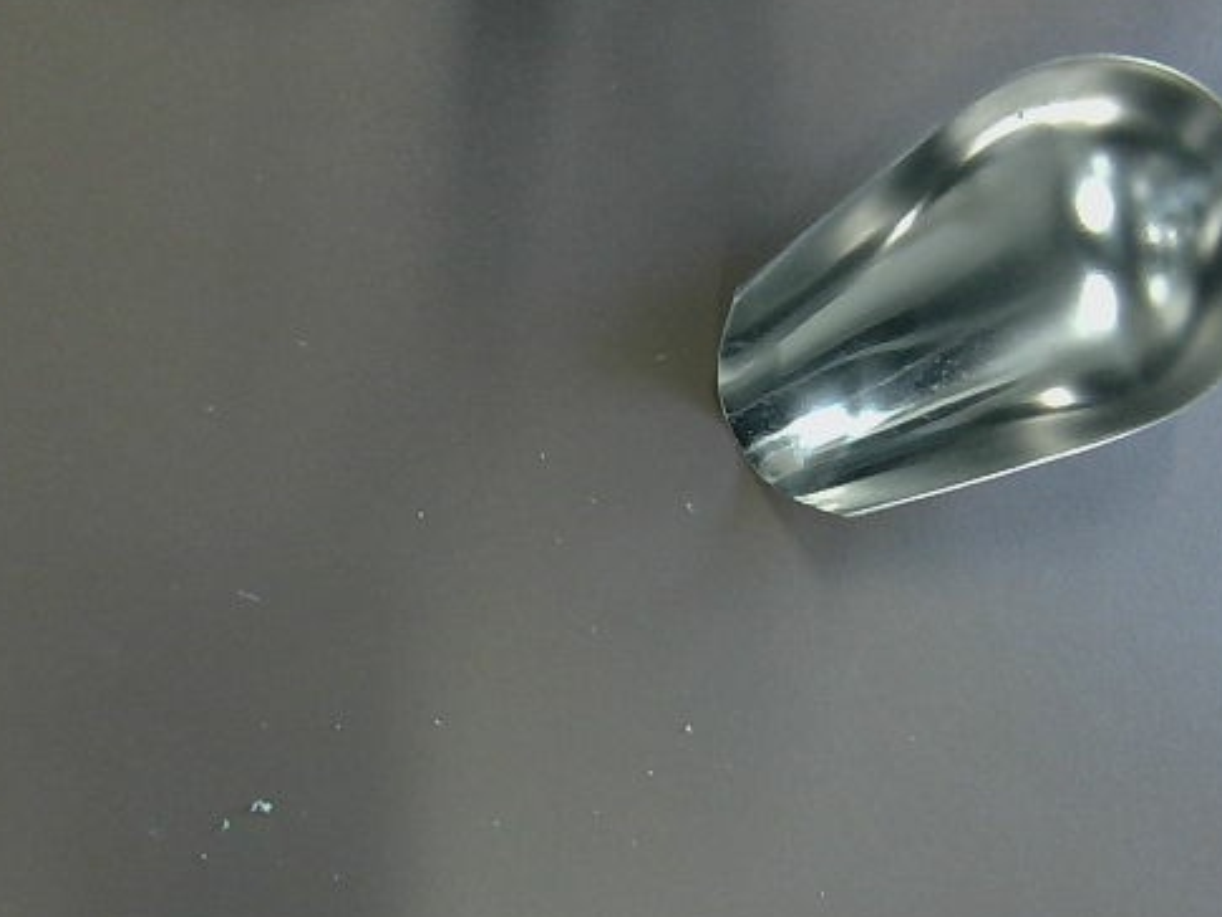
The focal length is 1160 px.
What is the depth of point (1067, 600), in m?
0.337
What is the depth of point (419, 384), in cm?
31.8
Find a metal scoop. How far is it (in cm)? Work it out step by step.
Position in the image: (1051, 273)
Edge pixels: (993, 92), (1207, 386)
Size in the image = √((1207 - 993)² + (386 - 92)²) = 364 px
True size ≈ 9.5 cm
Depth = focal length × true size / size in the image = 1160 × 9.5 / 364 = 30.3 cm
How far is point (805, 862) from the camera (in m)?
0.329
